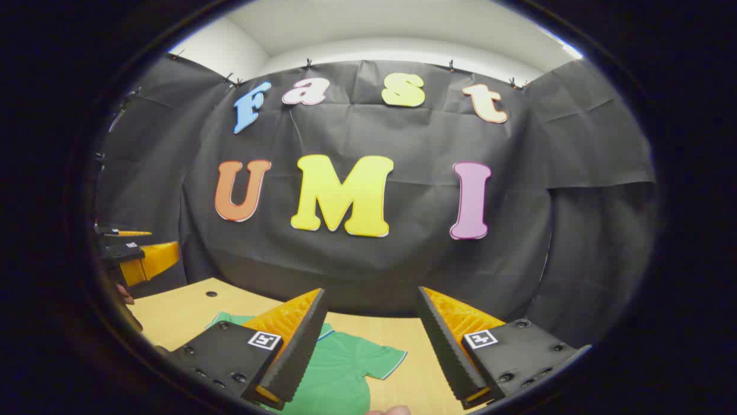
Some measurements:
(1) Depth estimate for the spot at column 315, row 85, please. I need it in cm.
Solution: ~71.7 centimeters
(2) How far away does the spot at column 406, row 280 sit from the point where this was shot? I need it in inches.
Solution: ~24.4 inches
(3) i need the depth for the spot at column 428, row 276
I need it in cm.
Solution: ~61.9 centimeters
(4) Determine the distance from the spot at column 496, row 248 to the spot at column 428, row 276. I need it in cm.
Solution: ~29.4 centimeters
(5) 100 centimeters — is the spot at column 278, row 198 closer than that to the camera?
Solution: yes
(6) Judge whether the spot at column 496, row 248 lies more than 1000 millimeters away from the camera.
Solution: no
